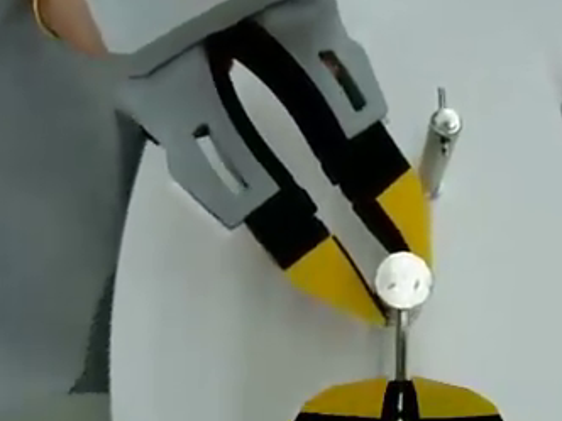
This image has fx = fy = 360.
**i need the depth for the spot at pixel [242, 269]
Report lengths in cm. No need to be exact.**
Maybe 19 cm.

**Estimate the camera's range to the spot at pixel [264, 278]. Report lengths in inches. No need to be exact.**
The depth is 7 in.

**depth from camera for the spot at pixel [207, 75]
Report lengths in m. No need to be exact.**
It's about 0.11 m away.

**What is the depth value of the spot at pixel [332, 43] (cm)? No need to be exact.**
Estimated at 12 cm.

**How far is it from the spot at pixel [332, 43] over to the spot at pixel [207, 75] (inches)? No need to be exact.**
About 2 in.

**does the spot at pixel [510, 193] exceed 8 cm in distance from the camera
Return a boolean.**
True

